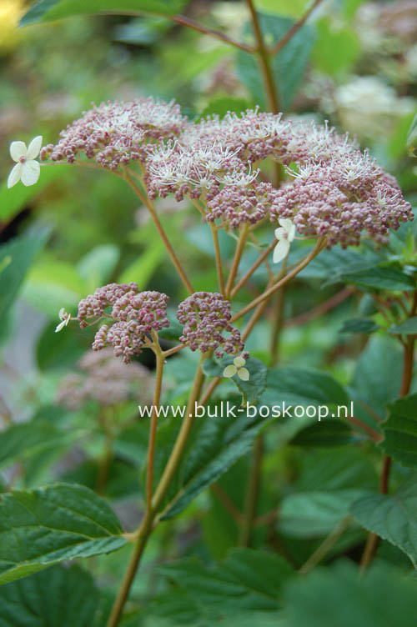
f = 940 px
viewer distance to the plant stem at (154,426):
30 cm.
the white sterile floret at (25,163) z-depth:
32 cm.
